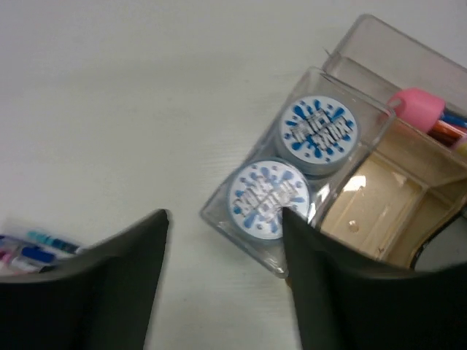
Tell the distance of the fingers tips to the amber insert.
About 22.4 centimetres.

